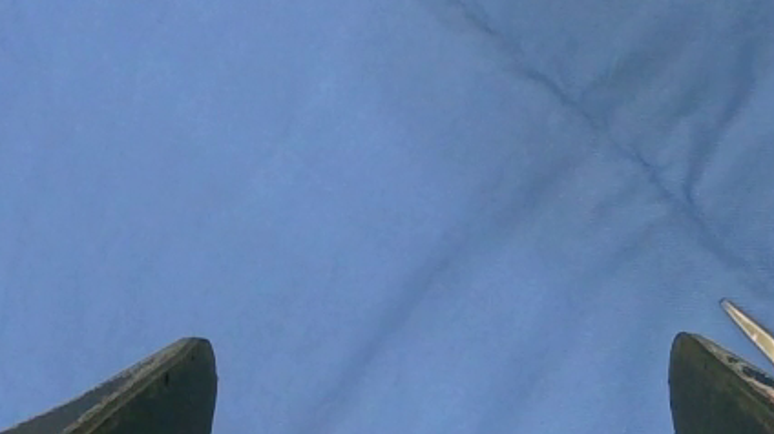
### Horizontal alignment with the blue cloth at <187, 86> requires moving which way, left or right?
left

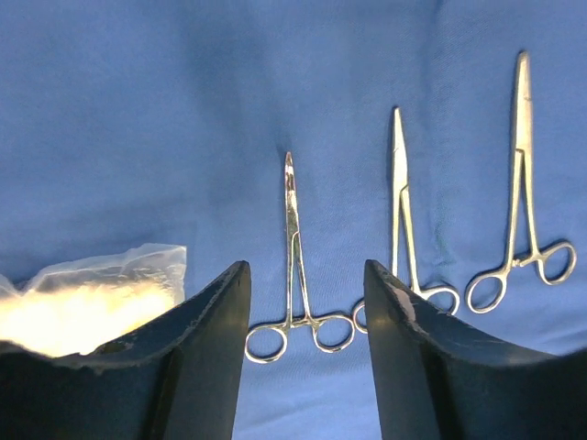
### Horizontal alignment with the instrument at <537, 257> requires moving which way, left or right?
right

